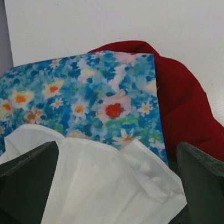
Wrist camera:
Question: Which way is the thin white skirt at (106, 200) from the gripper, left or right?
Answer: The answer is left.

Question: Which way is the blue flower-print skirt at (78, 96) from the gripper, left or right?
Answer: The answer is left.

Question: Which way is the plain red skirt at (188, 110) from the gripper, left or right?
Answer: The answer is right.

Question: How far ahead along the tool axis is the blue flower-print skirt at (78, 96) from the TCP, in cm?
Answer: Approximately 14.8 centimeters.

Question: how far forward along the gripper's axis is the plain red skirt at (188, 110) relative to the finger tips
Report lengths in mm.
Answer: 127 millimeters or so.

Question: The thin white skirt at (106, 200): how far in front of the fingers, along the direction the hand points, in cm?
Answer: 1.6 centimeters ahead.

